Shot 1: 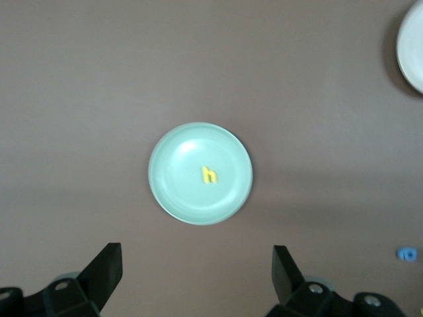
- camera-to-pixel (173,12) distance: 0.50m
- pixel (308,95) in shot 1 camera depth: 0.51m
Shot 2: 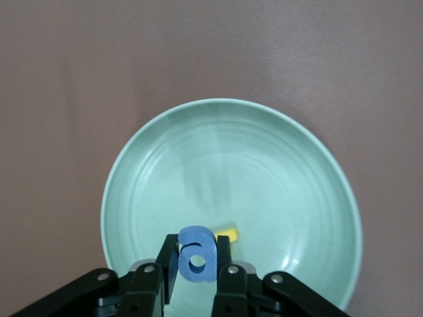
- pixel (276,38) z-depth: 0.20m
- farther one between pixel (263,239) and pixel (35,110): pixel (35,110)
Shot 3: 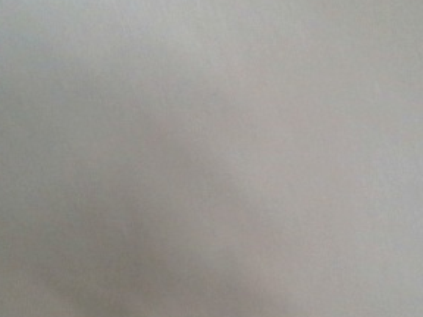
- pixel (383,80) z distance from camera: 0.22m
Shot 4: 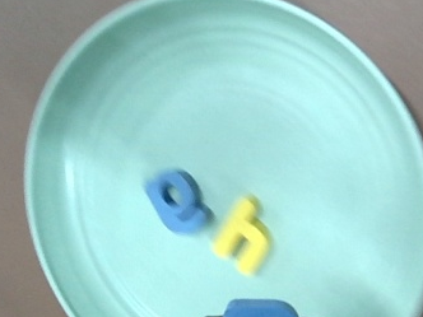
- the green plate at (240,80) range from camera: 0.23m
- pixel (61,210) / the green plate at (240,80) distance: 0.12m
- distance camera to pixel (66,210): 0.28m
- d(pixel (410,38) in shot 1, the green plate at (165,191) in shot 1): 0.56m
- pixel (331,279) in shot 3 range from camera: 0.22m
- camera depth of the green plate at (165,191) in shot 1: 0.52m
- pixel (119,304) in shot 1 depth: 0.55m
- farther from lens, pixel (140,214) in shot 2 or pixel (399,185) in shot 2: pixel (140,214) in shot 2
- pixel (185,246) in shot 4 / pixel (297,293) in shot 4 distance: 0.06m
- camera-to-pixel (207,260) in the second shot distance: 0.15m
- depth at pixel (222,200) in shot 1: 0.52m
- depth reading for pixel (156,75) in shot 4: 0.25m
